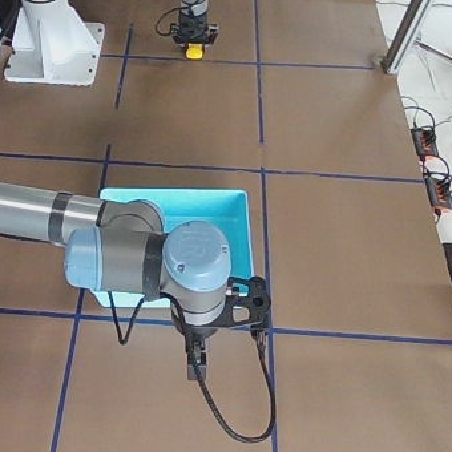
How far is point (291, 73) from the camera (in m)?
1.448
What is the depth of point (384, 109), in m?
1.357
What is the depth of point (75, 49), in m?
1.447
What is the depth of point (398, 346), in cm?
98.9
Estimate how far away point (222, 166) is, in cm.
124.7
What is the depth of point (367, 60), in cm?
147.3
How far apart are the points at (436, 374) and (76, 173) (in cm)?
89.5
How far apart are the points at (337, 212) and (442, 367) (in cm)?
38.3
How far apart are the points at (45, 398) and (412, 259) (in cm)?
83.0
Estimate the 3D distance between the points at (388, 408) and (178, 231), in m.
0.656
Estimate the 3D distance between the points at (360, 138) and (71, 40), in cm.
85.3
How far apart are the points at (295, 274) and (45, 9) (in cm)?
92.3
